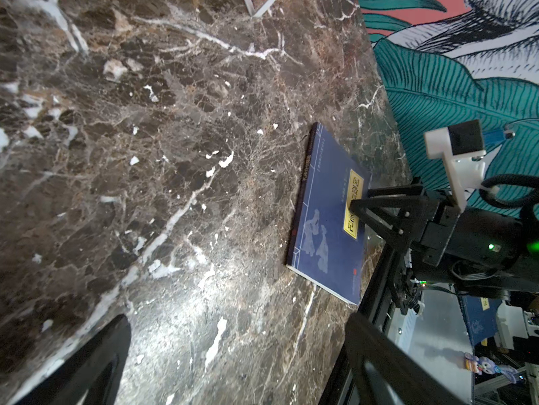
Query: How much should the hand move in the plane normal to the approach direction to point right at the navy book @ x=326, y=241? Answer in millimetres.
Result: 111 right; 78 down
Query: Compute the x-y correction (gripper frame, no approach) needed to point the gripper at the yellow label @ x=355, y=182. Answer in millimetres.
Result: 180 right; 45 down
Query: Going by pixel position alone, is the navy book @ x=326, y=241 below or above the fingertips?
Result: above
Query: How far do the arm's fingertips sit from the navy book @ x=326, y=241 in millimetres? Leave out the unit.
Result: 206
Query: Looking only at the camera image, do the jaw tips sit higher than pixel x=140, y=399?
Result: yes
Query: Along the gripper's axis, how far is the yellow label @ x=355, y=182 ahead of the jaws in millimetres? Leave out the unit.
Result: 243
